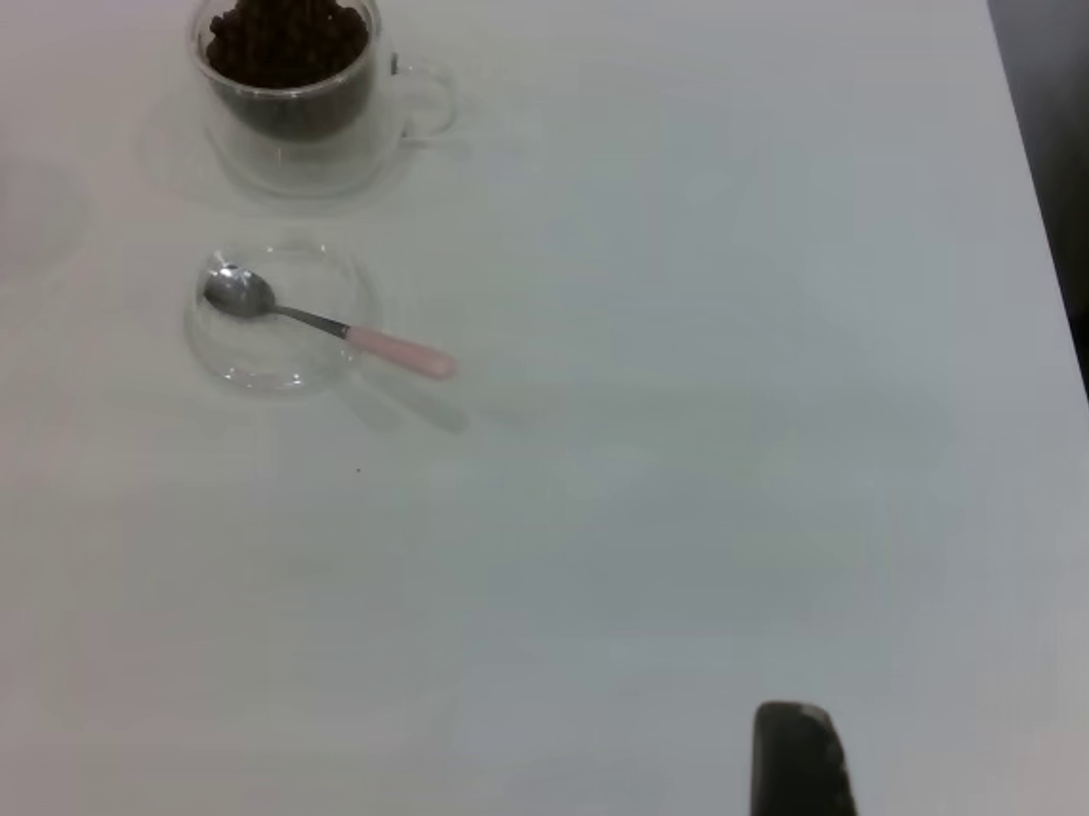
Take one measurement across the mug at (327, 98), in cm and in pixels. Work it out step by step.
Actual size ≈ 12.7 cm
Opposite edges: (203, 98), (452, 98)
Size in the image = 452 − 203 = 249 px
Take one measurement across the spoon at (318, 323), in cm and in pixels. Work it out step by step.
Actual size ≈ 12.5 cm
Opposite edges: (208, 280), (449, 376)
Size in the image = √((449 − 208)² + (376 − 280)²) = 259 px
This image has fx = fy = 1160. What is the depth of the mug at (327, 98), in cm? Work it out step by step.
Distance from the camera = focal length × actual size ÷ size in the image = 1160 × 12.7 ÷ 249 = 59.2 cm
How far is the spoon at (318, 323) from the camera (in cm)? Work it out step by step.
Distance from the camera = focal length × actual size ÷ size in the image = 1160 × 12.5 ÷ 259 = 56.0 cm
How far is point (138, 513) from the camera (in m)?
0.494
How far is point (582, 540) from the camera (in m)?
0.499
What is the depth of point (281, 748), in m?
0.452
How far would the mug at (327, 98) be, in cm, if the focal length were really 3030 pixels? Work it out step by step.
Distance from the camera = focal length × actual size ÷ size in the image = 3030 × 12.7 ÷ 249 = 154.5 cm
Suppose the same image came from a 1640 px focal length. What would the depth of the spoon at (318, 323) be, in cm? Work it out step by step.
Distance from the camera = focal length × actual size ÷ size in the image = 1640 × 12.5 ÷ 259 = 79.2 cm
